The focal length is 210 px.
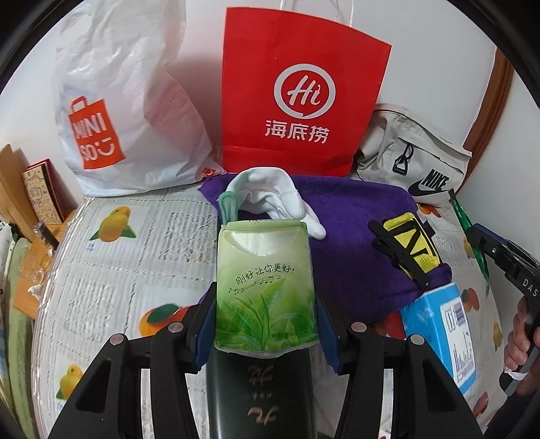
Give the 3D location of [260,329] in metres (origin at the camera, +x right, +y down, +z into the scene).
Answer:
(-0.003, 0.046, 0.094)

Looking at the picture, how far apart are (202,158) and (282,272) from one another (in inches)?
10.37

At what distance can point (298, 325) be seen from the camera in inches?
3.75

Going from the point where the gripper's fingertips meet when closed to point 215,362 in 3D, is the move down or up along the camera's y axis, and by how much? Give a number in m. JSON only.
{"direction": "down", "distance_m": 0.056}

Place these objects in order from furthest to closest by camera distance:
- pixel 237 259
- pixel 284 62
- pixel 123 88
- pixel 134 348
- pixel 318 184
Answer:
pixel 318 184, pixel 284 62, pixel 123 88, pixel 237 259, pixel 134 348

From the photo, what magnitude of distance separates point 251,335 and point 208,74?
394 mm

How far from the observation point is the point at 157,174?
0.834 ft

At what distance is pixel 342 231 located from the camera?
0.289 meters

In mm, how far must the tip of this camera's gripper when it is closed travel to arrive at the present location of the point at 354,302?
150

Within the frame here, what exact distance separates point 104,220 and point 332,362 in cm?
33.8

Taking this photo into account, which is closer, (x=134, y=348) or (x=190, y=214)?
(x=134, y=348)

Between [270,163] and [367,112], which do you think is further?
[270,163]

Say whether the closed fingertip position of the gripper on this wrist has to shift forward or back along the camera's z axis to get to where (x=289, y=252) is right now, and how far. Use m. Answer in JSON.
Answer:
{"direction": "back", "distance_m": 0.020}

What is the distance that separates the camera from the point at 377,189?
0.327 metres

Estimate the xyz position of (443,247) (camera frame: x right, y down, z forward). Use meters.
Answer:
(0.370, 0.027, 0.315)

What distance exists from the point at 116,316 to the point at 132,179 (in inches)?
7.17

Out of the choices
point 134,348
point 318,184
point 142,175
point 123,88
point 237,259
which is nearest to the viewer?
point 134,348

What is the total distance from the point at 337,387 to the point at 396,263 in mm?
190

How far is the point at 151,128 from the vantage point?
0.616 ft

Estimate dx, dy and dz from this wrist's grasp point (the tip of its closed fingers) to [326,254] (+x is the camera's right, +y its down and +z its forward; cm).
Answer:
(7.8, -0.9, 13.1)

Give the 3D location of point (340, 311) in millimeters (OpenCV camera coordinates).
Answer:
(34, 35, 86)

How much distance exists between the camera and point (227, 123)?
27.2 cm

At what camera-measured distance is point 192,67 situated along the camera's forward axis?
0.861 ft

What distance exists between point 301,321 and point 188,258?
17.9 centimetres

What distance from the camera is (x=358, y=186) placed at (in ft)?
1.053

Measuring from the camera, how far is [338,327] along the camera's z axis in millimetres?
75

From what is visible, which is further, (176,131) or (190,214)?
(190,214)
